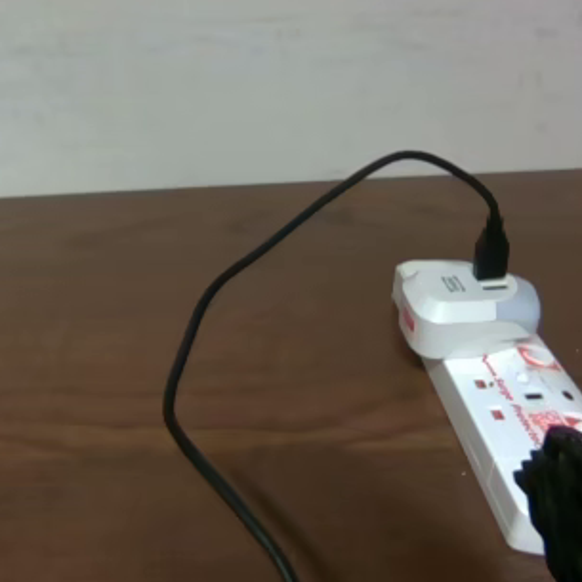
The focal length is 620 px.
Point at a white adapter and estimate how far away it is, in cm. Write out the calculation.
Location: (510, 395)
Opposite edges: (452, 417), (559, 364)
Size in pixels = √((559 - 452)² + (417 - 364)²) = 119 px
Actual size ≈ 6.4 cm
Distance = focal length · actual size / size in pixels = 620 · 6.4 / 119 = 33.3 cm
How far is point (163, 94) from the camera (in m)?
0.570
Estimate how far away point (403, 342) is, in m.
0.392
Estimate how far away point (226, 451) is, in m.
0.322
